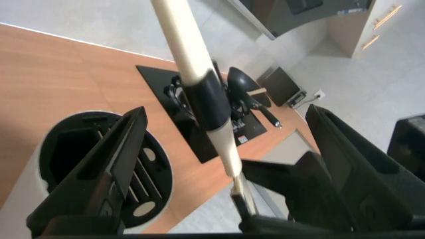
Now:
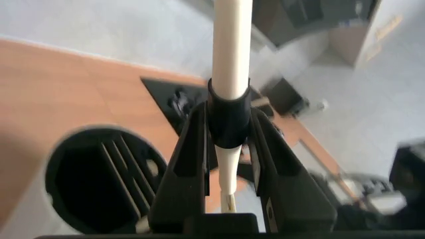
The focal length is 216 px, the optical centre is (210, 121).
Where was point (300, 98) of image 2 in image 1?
[297, 88]
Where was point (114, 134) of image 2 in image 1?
[109, 119]
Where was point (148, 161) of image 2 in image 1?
[145, 150]
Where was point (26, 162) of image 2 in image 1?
[19, 150]
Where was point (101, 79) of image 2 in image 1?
[95, 66]
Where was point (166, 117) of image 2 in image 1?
[162, 106]
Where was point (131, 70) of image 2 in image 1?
[126, 57]
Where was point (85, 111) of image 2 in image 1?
[79, 99]
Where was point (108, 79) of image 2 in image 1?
[102, 66]
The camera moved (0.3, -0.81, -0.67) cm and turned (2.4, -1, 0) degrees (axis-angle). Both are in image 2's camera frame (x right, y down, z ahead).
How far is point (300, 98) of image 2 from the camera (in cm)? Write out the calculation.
Same point in image 1: (297, 88)
Lens distortion: small
Without the rotation = (297, 88) rotated by (-2.4, 1, 0) degrees = (301, 97)
Parallax in x = 301 - 300 = 1 px, too small to triangulate
Depth ≈ 176.5 cm
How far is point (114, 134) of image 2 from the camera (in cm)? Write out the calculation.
Same point in image 1: (109, 119)
Lens distortion: small
Without the rotation = (109, 119) rotated by (-2.4, 1, 0) degrees = (114, 128)
Parallax in y = 128 - 134 = -6 px, too small to triangulate
Depth ≈ 27.0 cm
